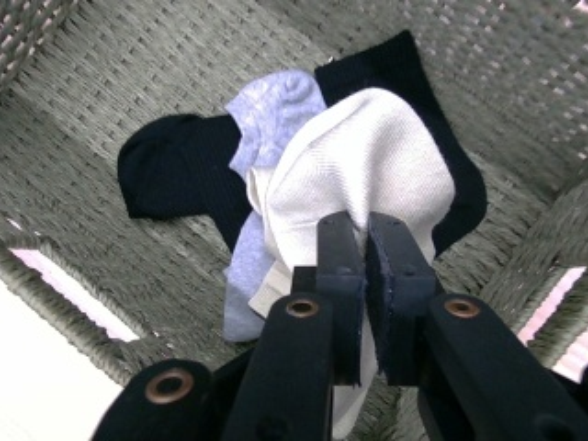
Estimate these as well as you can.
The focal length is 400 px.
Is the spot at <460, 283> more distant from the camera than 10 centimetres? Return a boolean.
True
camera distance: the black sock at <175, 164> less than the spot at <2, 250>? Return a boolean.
False
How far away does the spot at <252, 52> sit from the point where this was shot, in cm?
29.8 centimetres
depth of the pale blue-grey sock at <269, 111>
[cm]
26.9 centimetres
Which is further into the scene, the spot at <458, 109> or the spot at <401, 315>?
The spot at <458, 109>
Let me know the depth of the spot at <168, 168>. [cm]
28.7 centimetres
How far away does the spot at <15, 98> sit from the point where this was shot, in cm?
31.7 centimetres
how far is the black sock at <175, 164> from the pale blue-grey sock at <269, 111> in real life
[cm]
7.7 centimetres
